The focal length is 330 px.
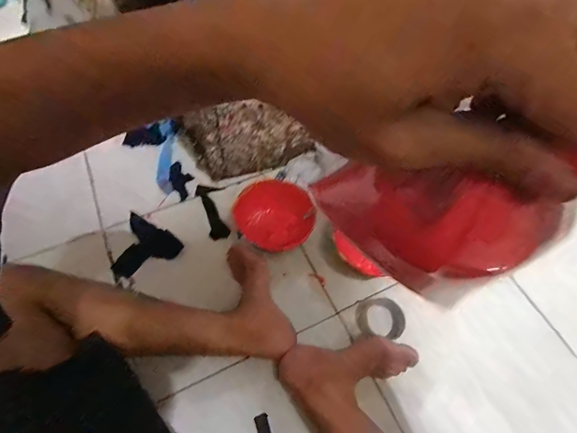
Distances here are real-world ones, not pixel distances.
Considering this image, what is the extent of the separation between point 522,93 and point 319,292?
2.128ft

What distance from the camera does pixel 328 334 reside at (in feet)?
2.186

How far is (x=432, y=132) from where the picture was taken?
115 millimetres

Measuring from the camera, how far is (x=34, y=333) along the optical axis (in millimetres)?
487

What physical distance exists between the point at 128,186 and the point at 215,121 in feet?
1.347

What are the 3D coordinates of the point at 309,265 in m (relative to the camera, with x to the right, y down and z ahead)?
(0.047, 0.109, 0.742)

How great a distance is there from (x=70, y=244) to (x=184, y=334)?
390 millimetres

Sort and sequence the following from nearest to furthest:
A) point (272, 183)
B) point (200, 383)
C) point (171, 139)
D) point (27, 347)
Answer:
point (27, 347) < point (200, 383) < point (272, 183) < point (171, 139)

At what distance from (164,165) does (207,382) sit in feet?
1.755

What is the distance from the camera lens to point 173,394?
61.1 centimetres

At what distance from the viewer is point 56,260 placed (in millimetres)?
713

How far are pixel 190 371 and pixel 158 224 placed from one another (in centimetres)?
33.3

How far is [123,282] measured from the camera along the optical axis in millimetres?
693

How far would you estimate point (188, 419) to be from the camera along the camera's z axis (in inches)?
23.46

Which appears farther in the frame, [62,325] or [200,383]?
[200,383]

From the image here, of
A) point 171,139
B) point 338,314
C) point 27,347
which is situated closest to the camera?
point 27,347

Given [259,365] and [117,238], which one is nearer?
[259,365]

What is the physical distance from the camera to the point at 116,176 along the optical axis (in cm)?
89.8

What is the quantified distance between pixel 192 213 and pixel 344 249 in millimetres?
366

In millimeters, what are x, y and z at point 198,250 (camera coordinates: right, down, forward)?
(-200, 77, 743)

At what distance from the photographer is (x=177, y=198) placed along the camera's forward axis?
816 millimetres

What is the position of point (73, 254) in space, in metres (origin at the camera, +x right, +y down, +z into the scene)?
(-0.460, 0.082, 0.715)

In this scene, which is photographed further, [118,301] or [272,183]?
[272,183]
